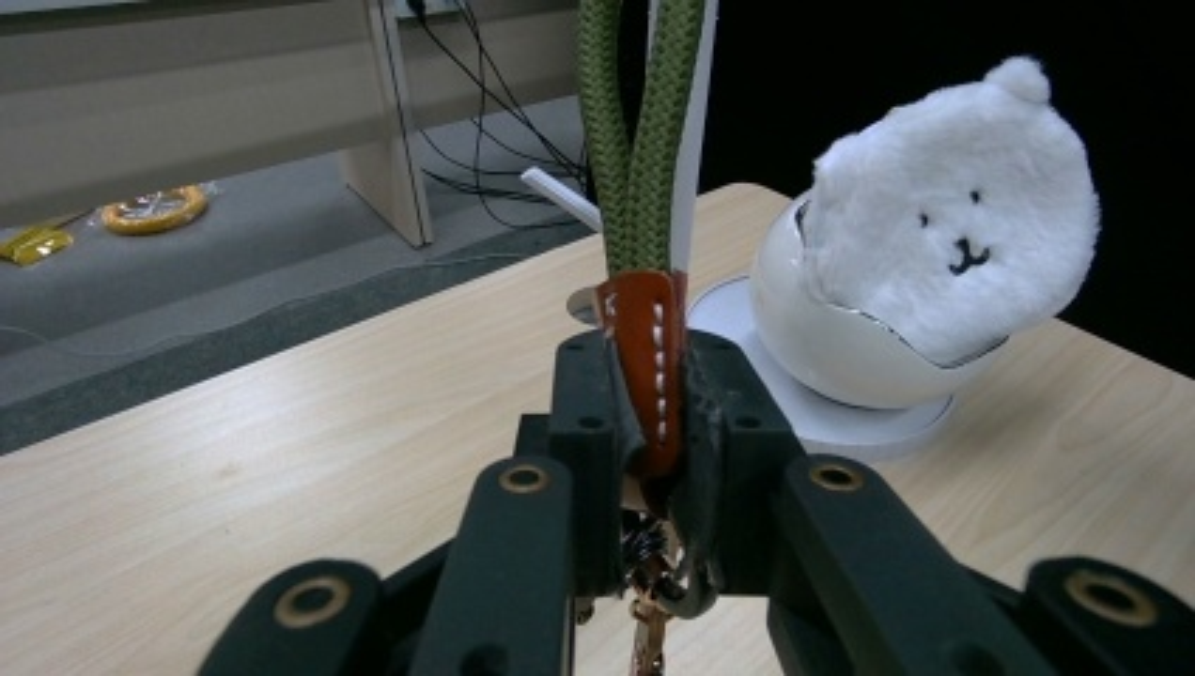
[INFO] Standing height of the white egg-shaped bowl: 102mm
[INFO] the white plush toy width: 143mm
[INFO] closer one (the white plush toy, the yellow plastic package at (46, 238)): The white plush toy
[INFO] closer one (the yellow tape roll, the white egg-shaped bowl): The white egg-shaped bowl
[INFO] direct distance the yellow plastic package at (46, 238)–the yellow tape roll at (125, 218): 202mm
